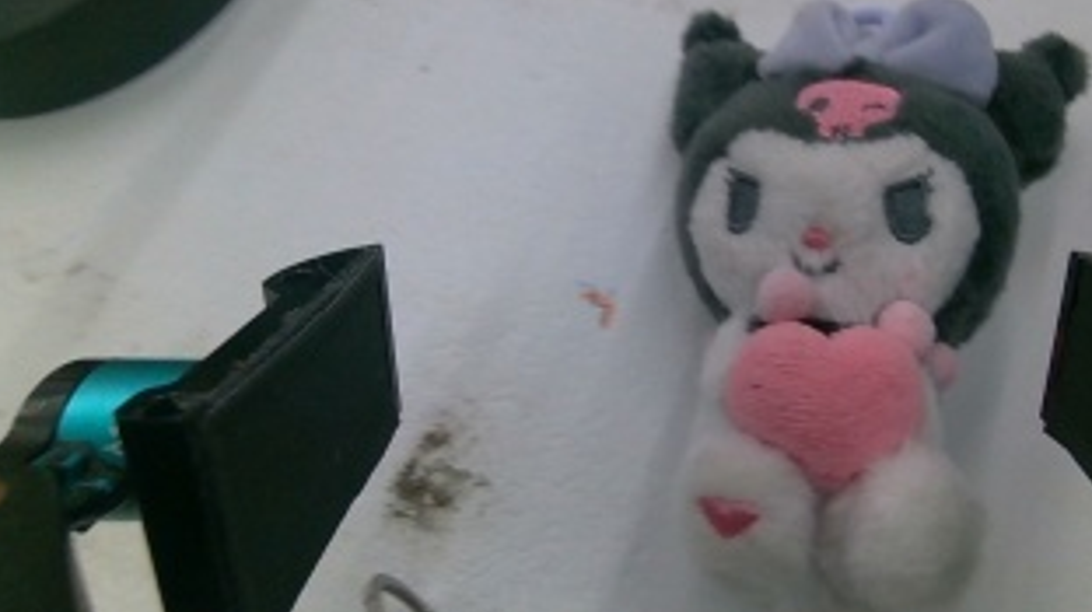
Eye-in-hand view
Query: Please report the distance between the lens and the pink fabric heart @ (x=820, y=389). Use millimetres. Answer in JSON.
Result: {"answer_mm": 112}
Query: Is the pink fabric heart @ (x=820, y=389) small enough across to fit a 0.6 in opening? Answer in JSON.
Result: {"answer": false}
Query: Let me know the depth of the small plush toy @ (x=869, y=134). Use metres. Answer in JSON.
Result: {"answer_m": 0.132}
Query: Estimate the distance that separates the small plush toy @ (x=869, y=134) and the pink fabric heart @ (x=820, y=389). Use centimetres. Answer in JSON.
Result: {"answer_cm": 4.7}
